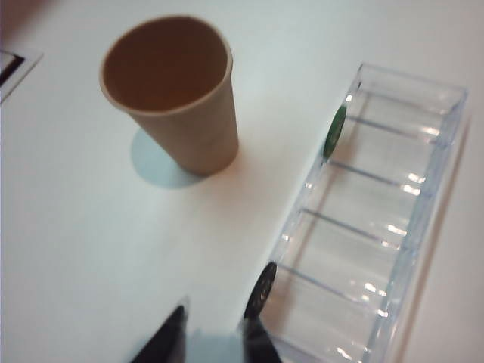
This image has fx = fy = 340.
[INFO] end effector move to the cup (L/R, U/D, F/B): left 0.05 meters / up 0.03 meters / forward 0.16 meters
